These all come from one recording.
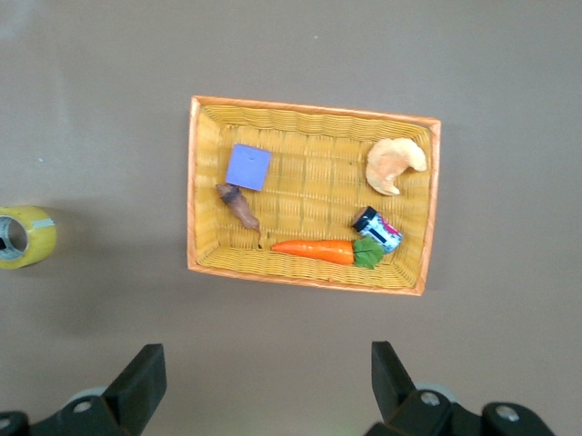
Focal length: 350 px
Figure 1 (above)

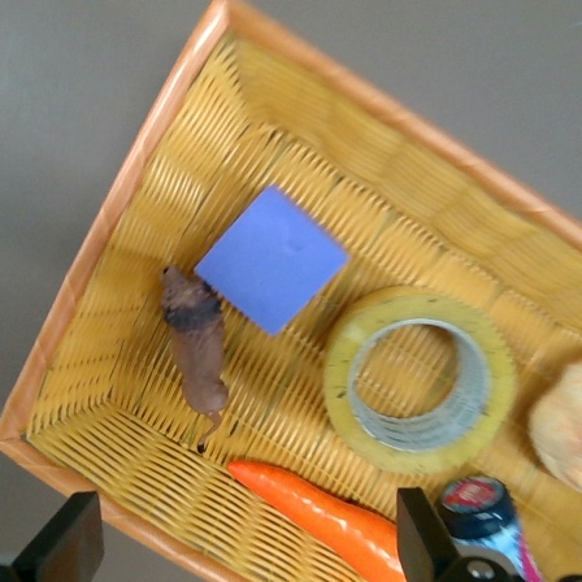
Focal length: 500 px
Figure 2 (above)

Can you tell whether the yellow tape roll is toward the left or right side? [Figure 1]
left
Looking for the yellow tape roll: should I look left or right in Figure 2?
right
